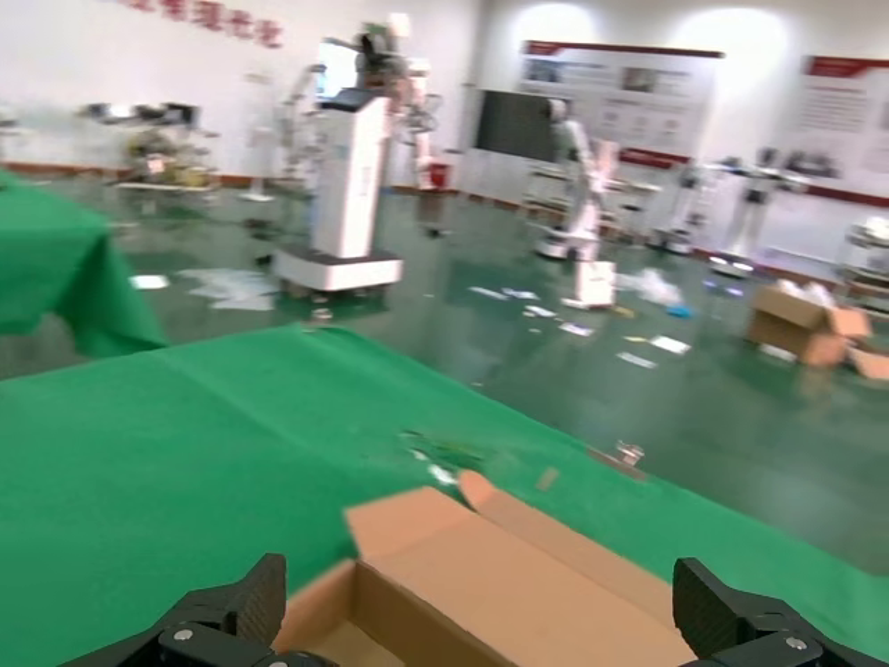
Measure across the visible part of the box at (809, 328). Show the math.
Actual size ≈ 37.7 cm
Edges: (800, 361), (816, 305)
Size in pixels = √((816 - 800)² + (361 - 305)²) = 58 px
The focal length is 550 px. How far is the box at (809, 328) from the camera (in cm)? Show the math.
Distance from the camera = focal length × actual size / size in pixels = 550 × 37.7 / 58 = 357.5 cm
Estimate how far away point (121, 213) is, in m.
4.066
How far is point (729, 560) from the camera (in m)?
0.526
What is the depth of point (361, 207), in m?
2.925
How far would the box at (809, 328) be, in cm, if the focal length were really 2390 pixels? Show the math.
Distance from the camera = focal length × actual size / size in pixels = 2390 × 37.7 / 58 = 1553.5 cm
